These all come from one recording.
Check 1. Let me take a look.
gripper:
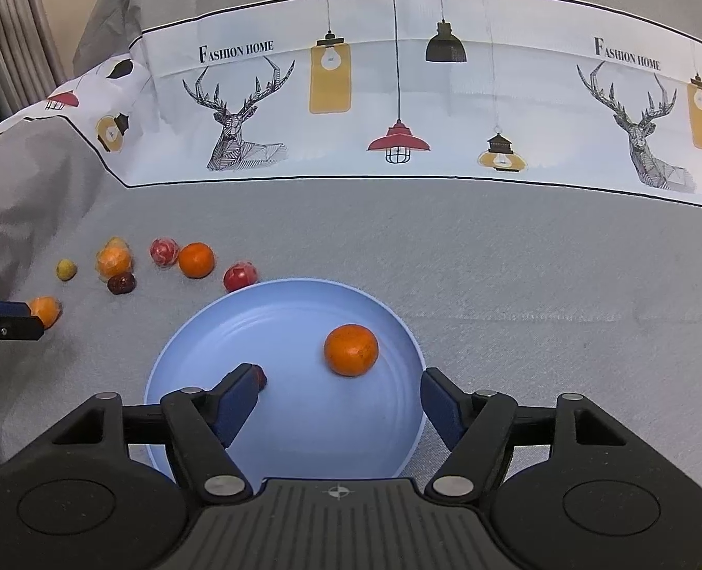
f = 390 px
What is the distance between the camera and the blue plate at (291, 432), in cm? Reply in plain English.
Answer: I'd estimate 24.8 cm.
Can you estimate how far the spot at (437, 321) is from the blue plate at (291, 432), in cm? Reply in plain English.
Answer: 14.3 cm
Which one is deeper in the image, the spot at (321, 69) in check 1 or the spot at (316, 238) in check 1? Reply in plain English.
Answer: My answer is the spot at (321, 69) in check 1.
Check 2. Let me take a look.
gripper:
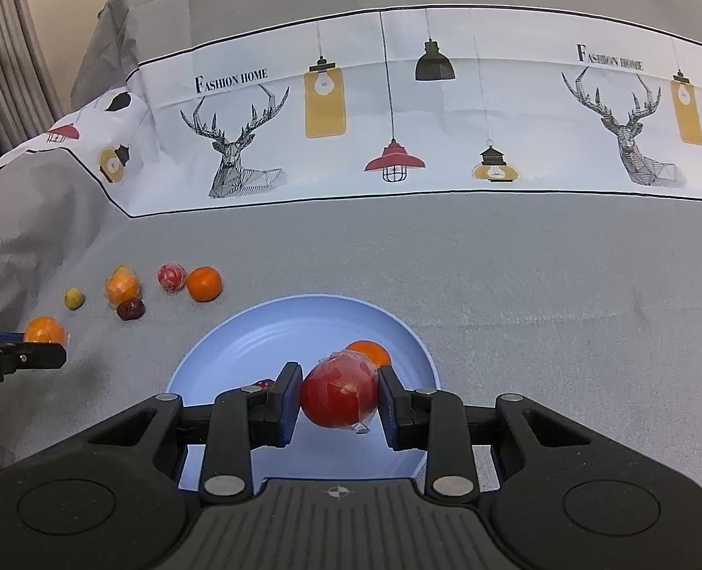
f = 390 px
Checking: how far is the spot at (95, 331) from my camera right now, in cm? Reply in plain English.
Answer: Maybe 36.4 cm.
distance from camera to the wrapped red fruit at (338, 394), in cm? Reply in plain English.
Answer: Around 12.7 cm.
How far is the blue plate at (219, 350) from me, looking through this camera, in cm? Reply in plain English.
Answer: 30.8 cm or so.
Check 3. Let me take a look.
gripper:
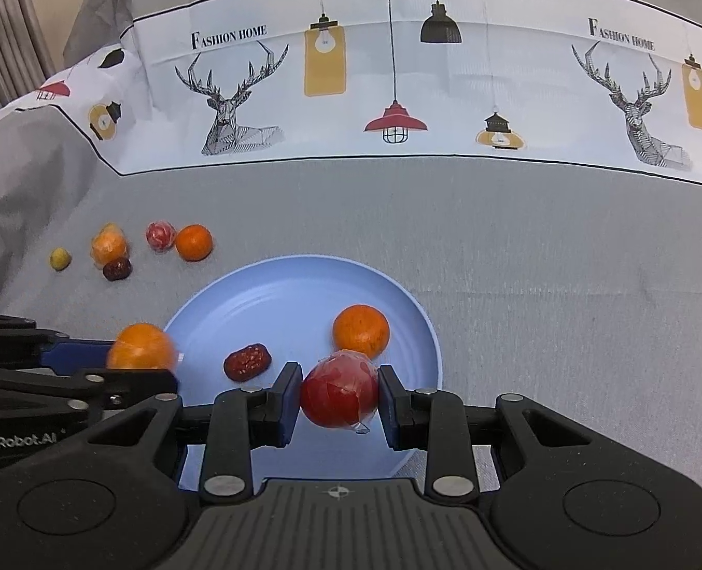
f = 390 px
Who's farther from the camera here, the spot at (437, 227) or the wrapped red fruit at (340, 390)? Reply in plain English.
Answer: The spot at (437, 227), I'd say.
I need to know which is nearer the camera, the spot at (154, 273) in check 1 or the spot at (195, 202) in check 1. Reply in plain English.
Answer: It's the spot at (154, 273) in check 1.
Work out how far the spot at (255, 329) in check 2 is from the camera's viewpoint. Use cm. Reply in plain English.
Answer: Around 32.2 cm.
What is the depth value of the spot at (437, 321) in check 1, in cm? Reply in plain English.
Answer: I'd estimate 30.7 cm.
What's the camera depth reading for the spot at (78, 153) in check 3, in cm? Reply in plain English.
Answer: Close to 43.4 cm.
